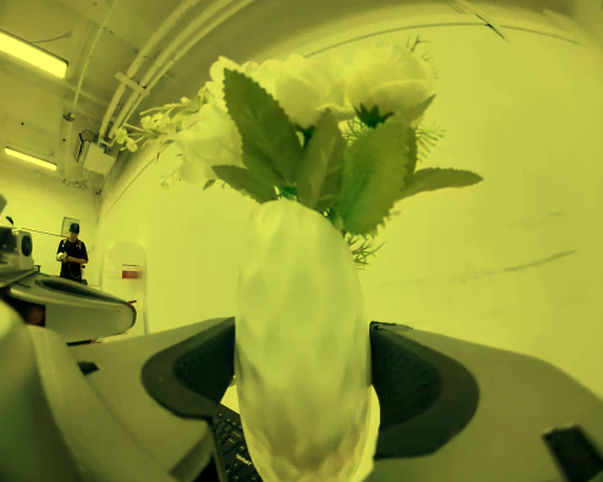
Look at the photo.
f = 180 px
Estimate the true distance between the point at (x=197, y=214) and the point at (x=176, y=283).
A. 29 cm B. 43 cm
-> B
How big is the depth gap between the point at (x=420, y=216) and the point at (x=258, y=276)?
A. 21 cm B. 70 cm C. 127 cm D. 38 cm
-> D
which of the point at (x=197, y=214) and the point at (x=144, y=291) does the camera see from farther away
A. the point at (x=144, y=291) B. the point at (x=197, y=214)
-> A
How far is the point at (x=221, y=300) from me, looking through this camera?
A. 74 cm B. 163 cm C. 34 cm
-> A
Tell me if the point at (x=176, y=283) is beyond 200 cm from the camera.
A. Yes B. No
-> B
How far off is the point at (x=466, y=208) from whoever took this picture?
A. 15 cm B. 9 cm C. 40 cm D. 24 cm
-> C
